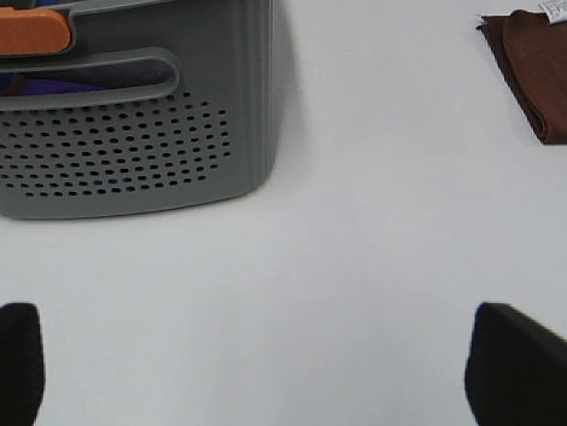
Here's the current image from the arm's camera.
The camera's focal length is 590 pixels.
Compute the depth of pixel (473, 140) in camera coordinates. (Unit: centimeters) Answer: 49.4
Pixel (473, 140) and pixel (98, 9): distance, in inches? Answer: 12.6
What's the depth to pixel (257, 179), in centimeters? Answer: 45.5
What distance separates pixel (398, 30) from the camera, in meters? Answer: 0.587
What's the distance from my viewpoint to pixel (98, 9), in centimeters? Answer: 29.7
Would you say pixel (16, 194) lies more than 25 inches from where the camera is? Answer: No.
